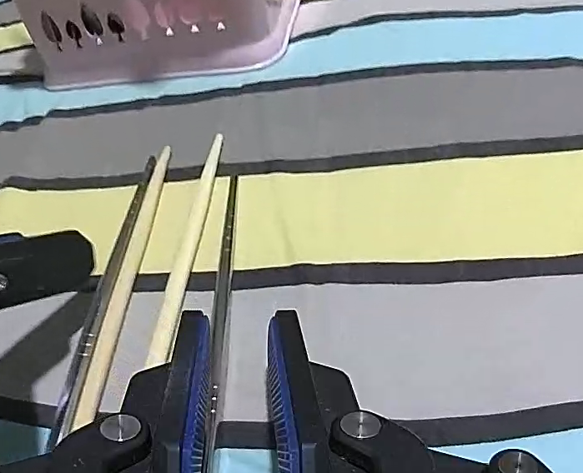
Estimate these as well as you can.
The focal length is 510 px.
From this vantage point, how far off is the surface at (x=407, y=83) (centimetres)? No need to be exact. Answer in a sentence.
The depth at the surface at (x=407, y=83) is 21 cm.
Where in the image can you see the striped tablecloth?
(x=489, y=174)
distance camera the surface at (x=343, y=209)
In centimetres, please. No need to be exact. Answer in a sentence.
From the viewpoint of this photo, the surface at (x=343, y=209) is 17 cm away.
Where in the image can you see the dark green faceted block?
There isn't a dark green faceted block in this view.
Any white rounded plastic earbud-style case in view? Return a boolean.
false
